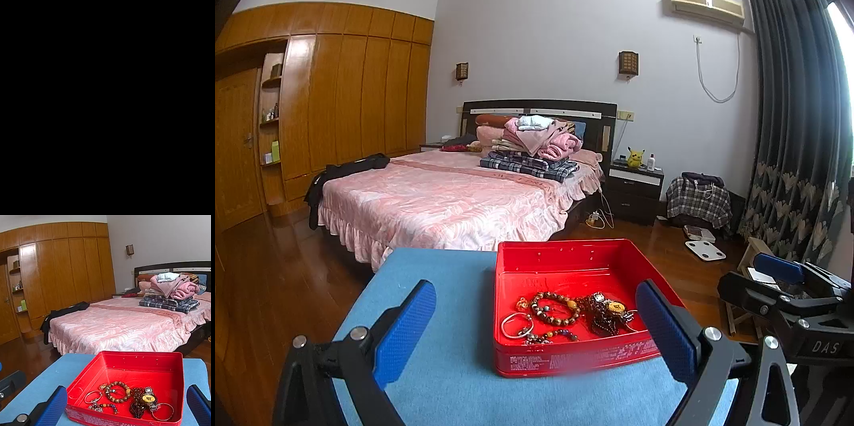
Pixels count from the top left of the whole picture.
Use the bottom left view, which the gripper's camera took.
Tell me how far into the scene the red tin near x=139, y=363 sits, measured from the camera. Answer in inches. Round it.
16 inches

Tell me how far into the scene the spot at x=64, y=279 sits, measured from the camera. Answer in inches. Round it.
126 inches

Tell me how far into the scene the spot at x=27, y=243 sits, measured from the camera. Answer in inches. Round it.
102 inches

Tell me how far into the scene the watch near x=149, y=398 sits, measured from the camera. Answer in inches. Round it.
11 inches

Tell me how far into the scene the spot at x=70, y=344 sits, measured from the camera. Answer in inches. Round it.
43 inches

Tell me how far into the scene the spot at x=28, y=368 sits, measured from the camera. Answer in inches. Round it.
68 inches

